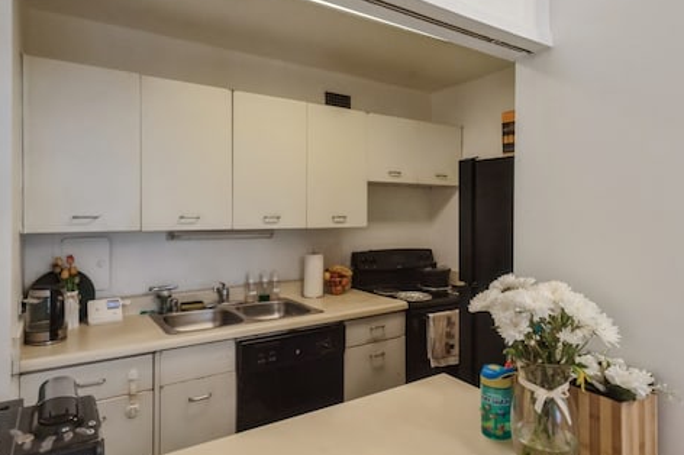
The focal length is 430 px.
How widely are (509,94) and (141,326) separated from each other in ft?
9.49

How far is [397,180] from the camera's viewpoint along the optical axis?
3.14m

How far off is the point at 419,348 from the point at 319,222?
105cm

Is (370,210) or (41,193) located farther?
(370,210)

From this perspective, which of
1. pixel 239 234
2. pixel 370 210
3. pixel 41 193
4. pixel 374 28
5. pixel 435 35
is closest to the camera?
pixel 435 35

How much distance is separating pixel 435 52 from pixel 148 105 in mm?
1802

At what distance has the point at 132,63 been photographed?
2.43m

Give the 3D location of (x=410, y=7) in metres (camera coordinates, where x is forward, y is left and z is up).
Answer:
(1.01, -0.16, 0.53)

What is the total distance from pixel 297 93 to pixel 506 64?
1.52 meters

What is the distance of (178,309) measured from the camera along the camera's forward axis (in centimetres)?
248

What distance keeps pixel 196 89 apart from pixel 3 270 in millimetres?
1314

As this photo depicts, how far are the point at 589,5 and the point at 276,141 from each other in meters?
1.80

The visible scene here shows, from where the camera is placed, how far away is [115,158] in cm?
208

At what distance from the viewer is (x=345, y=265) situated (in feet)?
10.7

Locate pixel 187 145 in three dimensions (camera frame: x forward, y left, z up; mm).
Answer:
(2283, 834, 444)

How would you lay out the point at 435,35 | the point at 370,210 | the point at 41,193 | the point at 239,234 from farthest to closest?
1. the point at 370,210
2. the point at 239,234
3. the point at 41,193
4. the point at 435,35

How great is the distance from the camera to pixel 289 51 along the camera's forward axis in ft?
9.01

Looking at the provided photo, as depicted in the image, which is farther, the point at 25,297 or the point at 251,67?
the point at 251,67

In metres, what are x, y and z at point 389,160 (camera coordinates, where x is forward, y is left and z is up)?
(3.10, -0.34, 0.49)

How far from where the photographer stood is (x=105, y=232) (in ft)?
7.35

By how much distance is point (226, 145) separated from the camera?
94.7 inches

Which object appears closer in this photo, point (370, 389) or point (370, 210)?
point (370, 389)

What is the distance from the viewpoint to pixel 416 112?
12.2 ft
